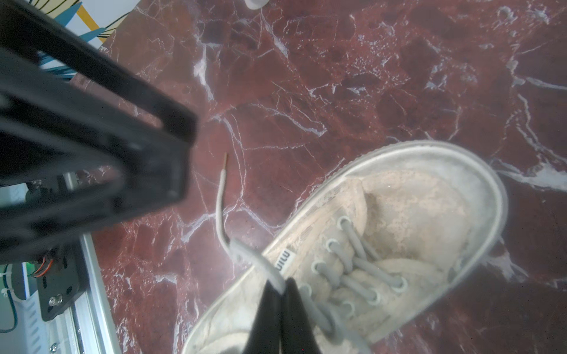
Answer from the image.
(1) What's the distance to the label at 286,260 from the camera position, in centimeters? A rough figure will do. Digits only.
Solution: 13
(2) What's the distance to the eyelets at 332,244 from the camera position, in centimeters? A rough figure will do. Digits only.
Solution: 12
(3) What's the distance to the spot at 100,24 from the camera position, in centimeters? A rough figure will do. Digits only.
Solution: 39
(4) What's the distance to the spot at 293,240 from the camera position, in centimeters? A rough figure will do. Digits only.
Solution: 14
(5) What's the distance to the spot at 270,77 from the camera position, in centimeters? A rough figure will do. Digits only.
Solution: 23
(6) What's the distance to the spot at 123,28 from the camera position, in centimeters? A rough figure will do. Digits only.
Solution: 35
